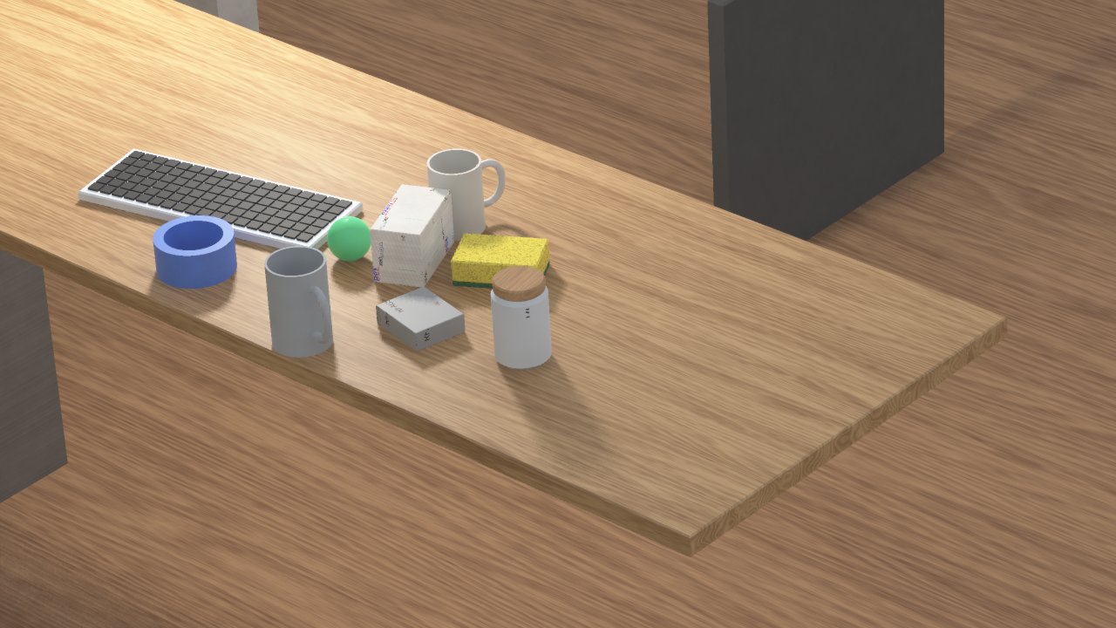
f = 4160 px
Query: Say the depth of the box at pixel (420,318). (in meters) Digits only.
Result: 5.10
Query: What distance is the mug at pixel (298,301) from the camera at? (in meters) Digits only.
Result: 5.04
Query: How far off is the jar at pixel (520,317) from whoever took this picture? (in meters) Digits only.
Result: 4.99
Query: Am I right that pixel (622,555) is closer to the camera than the sponge at pixel (495,257), or not? Reply YES or NO.
Result: NO
Query: Let me know how far beyond pixel (513,198) pixel (470,102) sits along the viewing direction. (in meters) Digits only.
Result: 2.26
Query: Which of pixel (142,324) or pixel (238,71) is the shorter distance from the camera?
Result: pixel (238,71)
